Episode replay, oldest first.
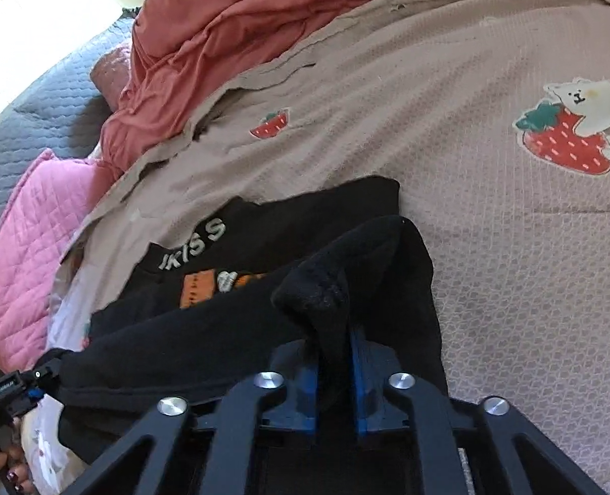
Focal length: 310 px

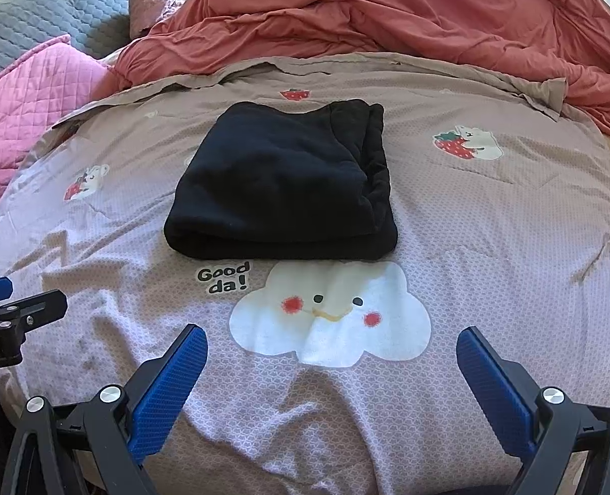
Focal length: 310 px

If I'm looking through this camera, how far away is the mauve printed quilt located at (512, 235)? 24.1 centimetres.
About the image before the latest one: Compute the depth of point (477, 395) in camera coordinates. 10.2 centimetres.
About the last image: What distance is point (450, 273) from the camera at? 22.4 centimetres.
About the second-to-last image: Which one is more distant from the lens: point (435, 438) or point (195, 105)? Point (195, 105).
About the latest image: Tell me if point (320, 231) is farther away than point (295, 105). No.
